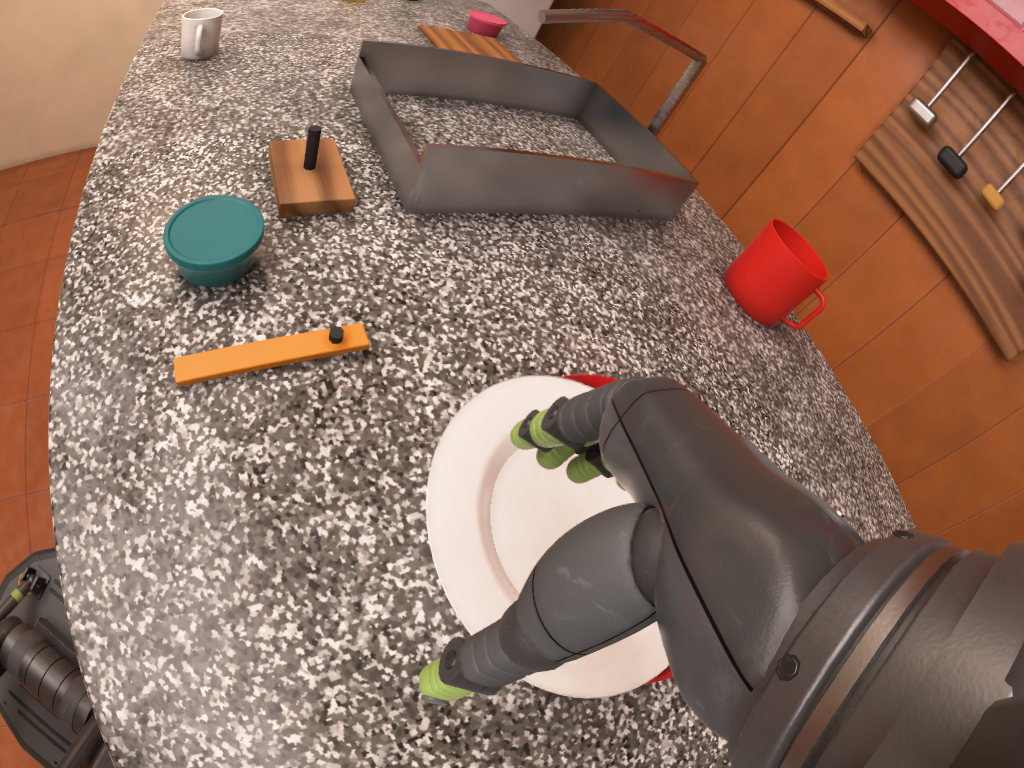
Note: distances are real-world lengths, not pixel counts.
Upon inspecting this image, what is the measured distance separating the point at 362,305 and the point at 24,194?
2.20 meters

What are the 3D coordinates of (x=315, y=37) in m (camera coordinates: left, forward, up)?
(0.422, 0.764, 0.744)

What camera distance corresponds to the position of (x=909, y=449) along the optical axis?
1.09 meters

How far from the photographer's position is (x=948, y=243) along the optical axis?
0.85m

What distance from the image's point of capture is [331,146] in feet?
1.75

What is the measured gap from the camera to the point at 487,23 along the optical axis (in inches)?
41.64

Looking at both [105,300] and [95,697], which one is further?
[105,300]

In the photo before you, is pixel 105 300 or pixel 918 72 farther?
pixel 918 72

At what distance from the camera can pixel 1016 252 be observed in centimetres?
67.8

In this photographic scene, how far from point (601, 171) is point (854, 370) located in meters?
1.16

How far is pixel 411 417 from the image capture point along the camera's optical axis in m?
0.41

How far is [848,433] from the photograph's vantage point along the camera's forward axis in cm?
71.0

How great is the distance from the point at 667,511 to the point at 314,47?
1052mm

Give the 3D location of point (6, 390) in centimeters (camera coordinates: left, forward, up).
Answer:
(153.7, 84.5, -2.0)

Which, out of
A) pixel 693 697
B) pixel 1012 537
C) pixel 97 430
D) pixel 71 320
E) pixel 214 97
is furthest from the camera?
pixel 1012 537

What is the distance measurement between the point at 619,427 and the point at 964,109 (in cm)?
149.6

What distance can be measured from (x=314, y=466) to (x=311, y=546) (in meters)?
0.07

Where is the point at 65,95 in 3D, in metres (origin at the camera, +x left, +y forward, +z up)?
(1.940, 1.109, 1.254)

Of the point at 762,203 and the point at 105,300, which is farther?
the point at 762,203

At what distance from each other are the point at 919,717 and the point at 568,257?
2.065ft

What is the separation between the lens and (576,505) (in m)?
0.36

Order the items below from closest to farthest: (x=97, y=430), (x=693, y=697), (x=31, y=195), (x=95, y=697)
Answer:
1. (x=693, y=697)
2. (x=95, y=697)
3. (x=97, y=430)
4. (x=31, y=195)

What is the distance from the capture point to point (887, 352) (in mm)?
1118
